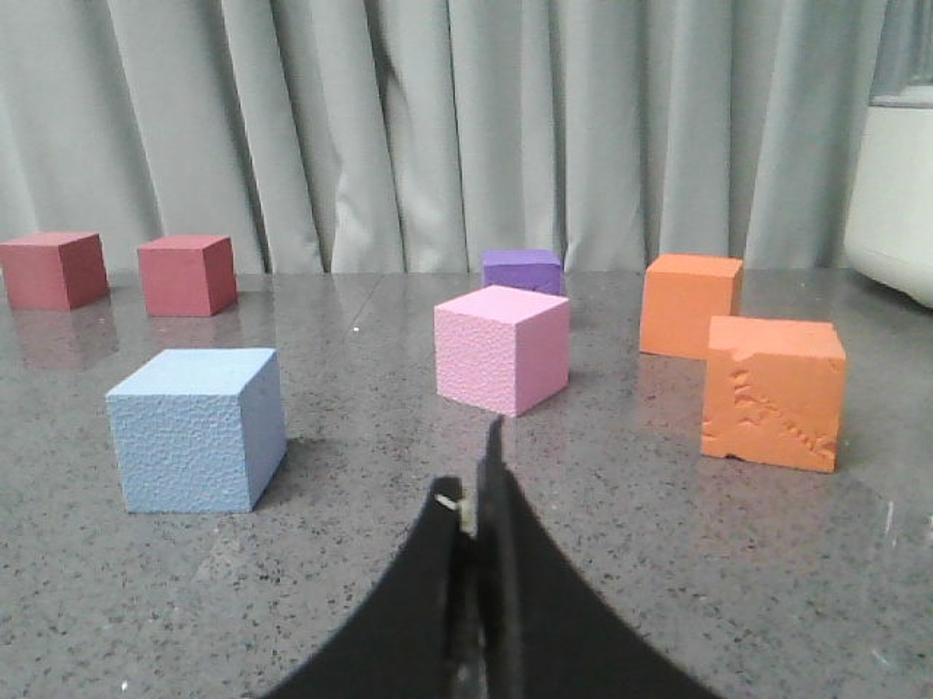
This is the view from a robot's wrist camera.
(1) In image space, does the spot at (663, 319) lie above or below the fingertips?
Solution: Above
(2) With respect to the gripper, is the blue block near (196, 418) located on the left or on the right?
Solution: Left
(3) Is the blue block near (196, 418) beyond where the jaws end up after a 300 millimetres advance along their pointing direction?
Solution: No
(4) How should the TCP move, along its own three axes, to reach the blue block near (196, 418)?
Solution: Left by 123 millimetres, down by 78 millimetres, forward by 189 millimetres
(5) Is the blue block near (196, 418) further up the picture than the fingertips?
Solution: Yes
